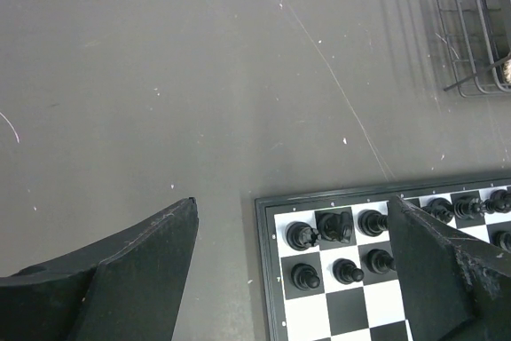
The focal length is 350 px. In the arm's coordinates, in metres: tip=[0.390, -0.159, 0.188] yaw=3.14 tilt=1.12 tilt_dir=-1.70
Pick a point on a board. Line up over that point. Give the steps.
Board: at (335, 328)
Where the gripper would land: (244, 226)
Error right in the picture: about 0.078 m
Error up in the picture: about -0.085 m
Picture right, in the arm's axes = (cos(yaw), sin(yaw)) = (cos(3.14), sin(3.14)) = (-1.000, 0.002)
Picture up, in the arm's axes = (-sin(yaw), cos(yaw)) = (-0.002, -1.000)
Move = error right * picture right + error up * picture up = 0.078 * (-1.000, 0.002) + (-0.085) * (-0.002, -1.000) = (-0.078, 0.085) m
Target = tip + move = (0.390, -0.159) + (-0.078, 0.085) = (0.312, -0.074) m
Distance to move = sqrt((-0.078)^2 + 0.085^2) = 0.115 m
Lined up before the move (within 0.02 m)? 0.115 >= 0.02, so no
